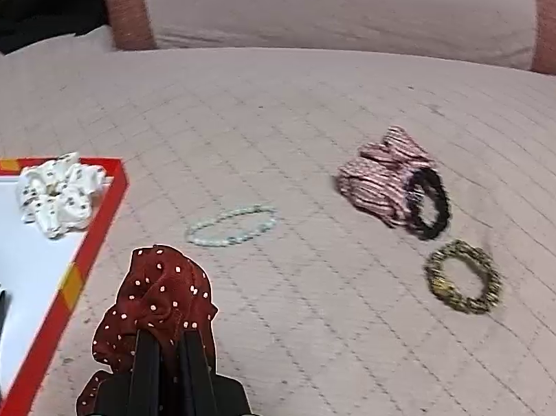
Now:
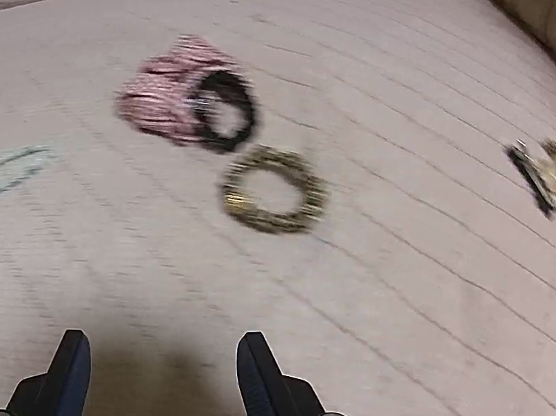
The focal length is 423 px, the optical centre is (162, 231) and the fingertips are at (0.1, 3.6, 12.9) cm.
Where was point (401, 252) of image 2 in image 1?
[544, 335]
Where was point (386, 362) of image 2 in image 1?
[533, 415]
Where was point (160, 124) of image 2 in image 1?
[379, 207]
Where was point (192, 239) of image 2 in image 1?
[406, 310]
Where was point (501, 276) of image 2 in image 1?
out of view
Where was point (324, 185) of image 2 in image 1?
[498, 277]
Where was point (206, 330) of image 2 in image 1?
[420, 384]
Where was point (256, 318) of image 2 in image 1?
[454, 377]
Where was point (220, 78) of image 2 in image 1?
[424, 173]
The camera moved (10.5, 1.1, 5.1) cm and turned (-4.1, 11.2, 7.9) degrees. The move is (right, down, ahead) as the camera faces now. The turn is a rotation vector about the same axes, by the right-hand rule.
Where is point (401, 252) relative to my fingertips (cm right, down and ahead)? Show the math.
Same point in image 1: (544, 335)
Lens distortion: too large to triangulate
Estimated depth: about 20.2 cm
Right of the camera: about 12.9 cm
Down from the camera: about 1.1 cm
From the fingertips = (right, down, depth) - fingertips = (12.9, 1.1, 20.2) - (0.1, 3.6, 12.9) = (12.8, -2.5, 7.3) cm
Between the fingers? no
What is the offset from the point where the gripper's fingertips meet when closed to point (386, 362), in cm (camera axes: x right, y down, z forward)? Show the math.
Same point in image 1: (533, 415)
Lens distortion: too large to triangulate
Estimated depth: about 16.9 cm
Right of the camera: about 10.4 cm
Down from the camera: about 6.0 cm
From the fingertips = (right, down, depth) - fingertips = (10.4, 6.0, 16.9) - (0.1, 3.6, 12.9) = (10.3, 2.4, 4.0) cm
Between the fingers? no
